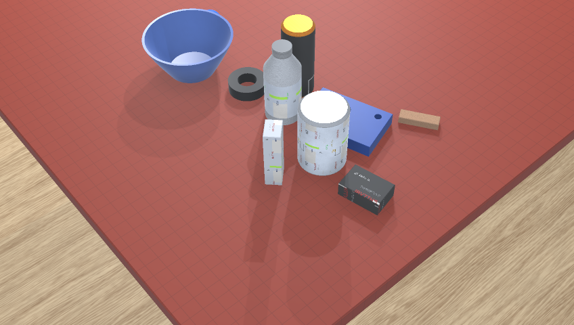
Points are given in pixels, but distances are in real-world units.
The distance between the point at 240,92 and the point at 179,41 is 170 mm.
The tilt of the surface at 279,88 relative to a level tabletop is 90°.
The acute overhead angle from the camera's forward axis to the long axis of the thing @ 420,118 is 73°.
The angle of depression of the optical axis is 48°.
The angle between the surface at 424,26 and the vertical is 90°.
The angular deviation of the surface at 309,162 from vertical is 0°.
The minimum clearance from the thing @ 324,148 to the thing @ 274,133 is 23 mm.
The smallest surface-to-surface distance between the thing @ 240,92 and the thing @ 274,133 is 148 mm.
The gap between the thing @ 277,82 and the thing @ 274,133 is 89 mm.
